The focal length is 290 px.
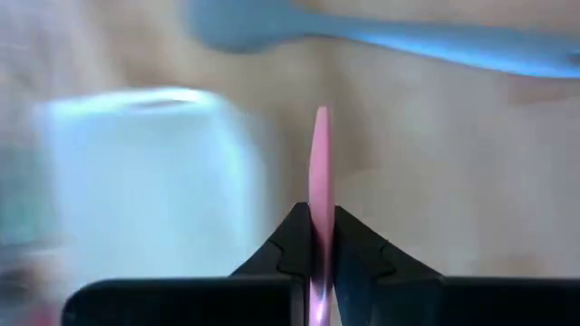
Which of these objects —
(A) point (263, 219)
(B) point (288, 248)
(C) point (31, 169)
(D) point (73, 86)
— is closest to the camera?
(B) point (288, 248)

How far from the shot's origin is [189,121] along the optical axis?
0.803 ft

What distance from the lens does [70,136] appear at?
0.291 metres

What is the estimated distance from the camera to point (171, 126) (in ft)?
0.823

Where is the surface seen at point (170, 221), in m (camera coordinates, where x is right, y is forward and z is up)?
(-0.111, 0.266, -0.051)

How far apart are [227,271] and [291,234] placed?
200mm

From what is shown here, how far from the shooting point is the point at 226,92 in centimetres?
23.3

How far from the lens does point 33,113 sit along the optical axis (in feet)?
0.984

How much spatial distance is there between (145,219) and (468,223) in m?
0.267

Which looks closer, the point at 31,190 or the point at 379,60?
the point at 379,60

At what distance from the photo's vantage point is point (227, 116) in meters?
0.235

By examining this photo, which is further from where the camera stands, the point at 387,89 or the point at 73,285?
the point at 73,285

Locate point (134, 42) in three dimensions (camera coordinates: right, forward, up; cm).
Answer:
(-13.7, 25.2, 10.7)

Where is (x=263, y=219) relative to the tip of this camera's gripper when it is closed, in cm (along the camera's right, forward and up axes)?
(-3.4, 13.0, -2.5)

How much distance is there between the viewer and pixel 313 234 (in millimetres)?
84

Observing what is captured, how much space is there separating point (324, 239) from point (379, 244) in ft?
0.051

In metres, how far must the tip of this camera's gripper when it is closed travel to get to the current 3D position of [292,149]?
0.119

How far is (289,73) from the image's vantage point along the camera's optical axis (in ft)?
0.707

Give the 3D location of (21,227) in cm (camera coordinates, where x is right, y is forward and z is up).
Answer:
(-29.9, 32.0, -6.8)

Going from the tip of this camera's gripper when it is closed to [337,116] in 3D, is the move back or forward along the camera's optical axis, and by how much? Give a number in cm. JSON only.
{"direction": "forward", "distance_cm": 10.0}

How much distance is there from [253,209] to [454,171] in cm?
15.0

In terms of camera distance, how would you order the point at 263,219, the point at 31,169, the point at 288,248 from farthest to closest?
1. the point at 31,169
2. the point at 263,219
3. the point at 288,248

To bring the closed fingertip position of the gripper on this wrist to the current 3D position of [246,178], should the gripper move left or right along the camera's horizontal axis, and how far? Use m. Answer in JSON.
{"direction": "left", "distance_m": 0.048}

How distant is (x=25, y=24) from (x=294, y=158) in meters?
0.300

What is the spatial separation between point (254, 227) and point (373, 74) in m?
0.149

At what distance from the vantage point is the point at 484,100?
0.181m
